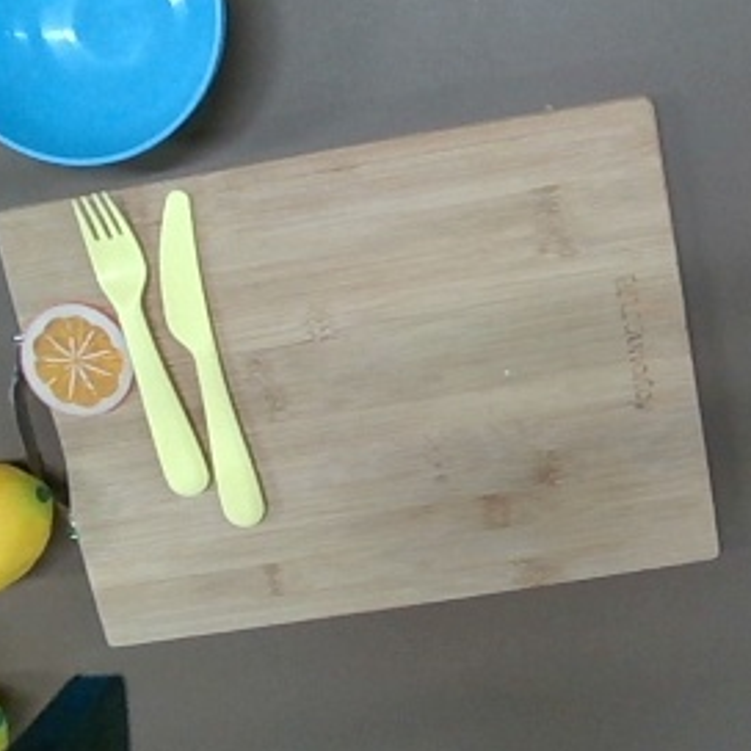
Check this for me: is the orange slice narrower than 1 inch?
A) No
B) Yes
A
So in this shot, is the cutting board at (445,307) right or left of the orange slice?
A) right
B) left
A
